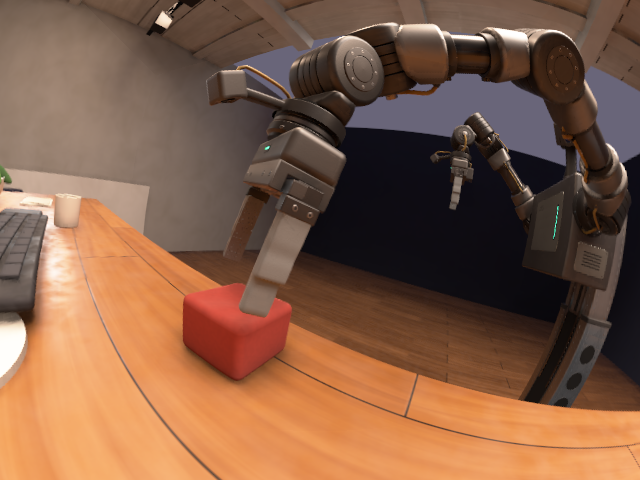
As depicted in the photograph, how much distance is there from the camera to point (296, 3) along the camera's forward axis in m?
1.54

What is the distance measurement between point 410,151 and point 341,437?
5504 millimetres

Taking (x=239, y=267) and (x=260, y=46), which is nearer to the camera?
(x=260, y=46)

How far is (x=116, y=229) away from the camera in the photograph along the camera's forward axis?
0.56 meters

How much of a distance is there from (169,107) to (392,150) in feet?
14.59

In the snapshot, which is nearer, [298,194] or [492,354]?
[298,194]

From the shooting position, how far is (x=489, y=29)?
157 mm

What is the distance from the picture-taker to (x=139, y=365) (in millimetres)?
151

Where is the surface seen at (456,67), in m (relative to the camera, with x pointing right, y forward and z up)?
(0.153, 0.194, 0.193)

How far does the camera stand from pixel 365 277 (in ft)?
15.35

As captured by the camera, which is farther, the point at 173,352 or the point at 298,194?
the point at 173,352

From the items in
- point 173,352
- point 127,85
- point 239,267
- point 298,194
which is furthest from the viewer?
point 239,267

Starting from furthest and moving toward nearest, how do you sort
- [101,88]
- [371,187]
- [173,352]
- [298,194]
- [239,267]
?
[371,187] > [239,267] > [101,88] > [173,352] > [298,194]

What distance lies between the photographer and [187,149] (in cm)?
299.1

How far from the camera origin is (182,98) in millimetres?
2629

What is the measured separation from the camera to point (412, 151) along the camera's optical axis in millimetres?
4818

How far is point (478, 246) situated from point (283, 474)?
517.5cm

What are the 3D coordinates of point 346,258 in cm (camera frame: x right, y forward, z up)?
(60.8, 554.9, -42.4)

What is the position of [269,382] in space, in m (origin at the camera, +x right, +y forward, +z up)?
(-0.046, 0.192, -0.129)

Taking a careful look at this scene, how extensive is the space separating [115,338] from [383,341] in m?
2.22

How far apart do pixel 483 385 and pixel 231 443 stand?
2130 millimetres

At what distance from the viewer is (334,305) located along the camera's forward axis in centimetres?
279.8

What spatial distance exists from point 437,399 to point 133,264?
0.52 metres
